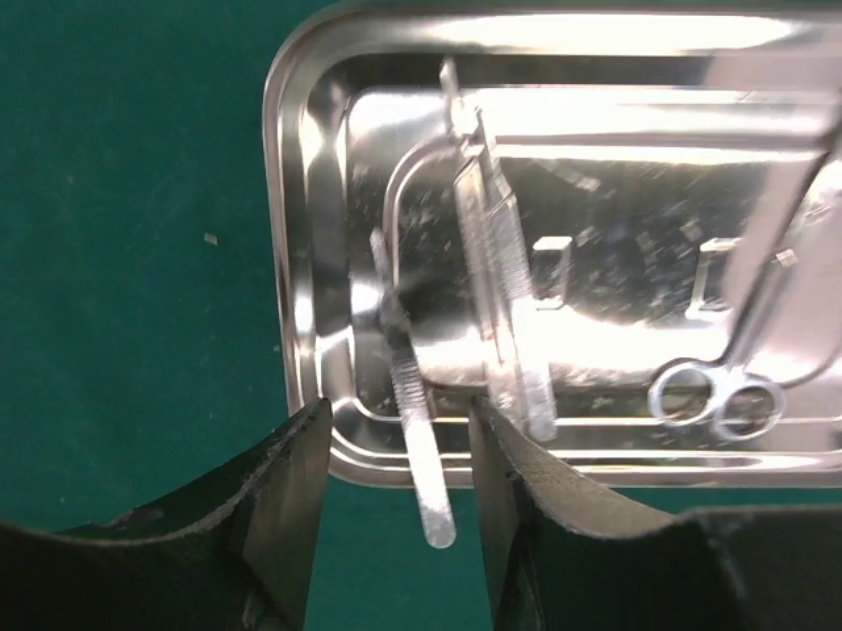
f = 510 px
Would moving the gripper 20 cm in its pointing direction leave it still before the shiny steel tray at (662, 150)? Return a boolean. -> false
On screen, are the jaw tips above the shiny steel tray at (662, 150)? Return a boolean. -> False.
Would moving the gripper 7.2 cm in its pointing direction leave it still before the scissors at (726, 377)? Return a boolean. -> false
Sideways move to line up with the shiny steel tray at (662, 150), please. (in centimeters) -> Roughly 8.6 cm right.
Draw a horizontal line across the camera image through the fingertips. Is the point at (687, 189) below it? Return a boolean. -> False.
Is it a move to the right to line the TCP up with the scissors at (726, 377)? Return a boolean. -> true
